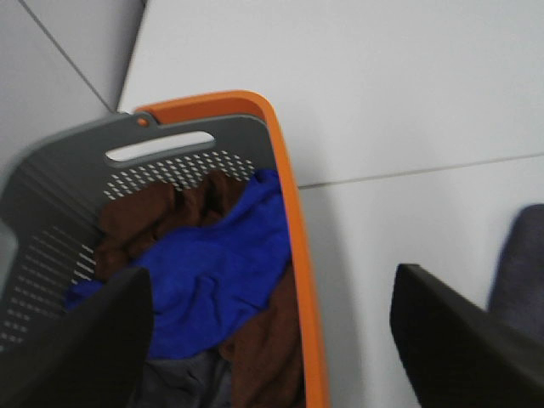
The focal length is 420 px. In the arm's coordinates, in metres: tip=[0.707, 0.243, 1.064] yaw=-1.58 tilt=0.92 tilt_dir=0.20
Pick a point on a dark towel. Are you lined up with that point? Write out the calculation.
Dark towel: pixel (263, 350)
Going straight down, the gripper lands at: (352, 391)
Gap right in the picture ≈ -0.067 m
Gap up in the picture ≈ 0.026 m
Picture right, in the arm's axes = (cos(yaw), sin(yaw)) = (cos(-1.58), sin(-1.58)) = (-0.009, -1.000)
Picture up, in the arm's axes = (-sin(yaw), cos(yaw)) = (1.000, -0.009)
Move = gap right * picture right + gap up * picture up = -0.067 * (-0.009, -1.000) + 0.026 * (1.000, -0.009) = (0.027, 0.067) m
New position = tip + move = (0.707, 0.243) + (0.027, 0.067) = (0.734, 0.310) m
Distance to move = sqrt(0.027^2 + 0.067^2) = 0.072 m
Lined up (within 0.02 m)? 0.072 >= 0.02, so no
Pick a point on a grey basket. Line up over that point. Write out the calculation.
Grey basket: pixel (57, 187)
Going straight down, the gripper lands at: (352, 391)
Gap right in the picture ≈ -0.274 m
Gap up in the picture ≈ 0.182 m
Picture right, in the arm's axes = (cos(yaw), sin(yaw)) = (cos(-1.58), sin(-1.58)) = (-0.009, -1.000)
Picture up, in the arm's axes = (-sin(yaw), cos(yaw)) = (1.000, -0.009)
Move = gap right * picture right + gap up * picture up = -0.274 * (-0.009, -1.000) + 0.182 * (1.000, -0.009) = (0.184, 0.272) m
New position = tip + move = (0.707, 0.243) + (0.184, 0.272) = (0.891, 0.515) m
Distance to move = sqrt(0.184^2 + 0.272^2) = 0.328 m
Lined up before moving (within 0.02 m)? 0.328 >= 0.02, so no
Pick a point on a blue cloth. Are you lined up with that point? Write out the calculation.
Blue cloth: pixel (216, 274)
Going straight down, the gripper lands at: (352, 391)
Gap right in the picture ≈ -0.127 m
Gap up in the picture ≈ 0.108 m
Picture right, in the arm's axes = (cos(yaw), sin(yaw)) = (cos(-1.58), sin(-1.58)) = (-0.009, -1.000)
Picture up, in the arm's axes = (-sin(yaw), cos(yaw)) = (1.000, -0.009)
Move = gap right * picture right + gap up * picture up = -0.127 * (-0.009, -1.000) + 0.108 * (1.000, -0.009) = (0.109, 0.126) m
New position = tip + move = (0.707, 0.243) + (0.109, 0.126) = (0.816, 0.369) m
Distance to move = sqrt(0.109^2 + 0.126^2) = 0.167 m
Lined up (within 0.02 m)? 0.167 >= 0.02, so no
